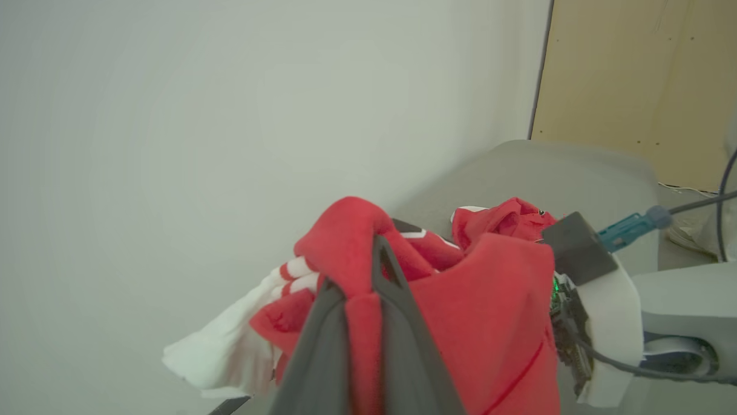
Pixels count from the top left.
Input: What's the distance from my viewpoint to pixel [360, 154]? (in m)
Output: Somewhere near 0.746 m.
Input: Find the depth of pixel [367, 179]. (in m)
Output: Estimated at 0.794 m.
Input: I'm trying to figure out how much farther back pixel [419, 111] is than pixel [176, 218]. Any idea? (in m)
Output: By about 0.417 m.
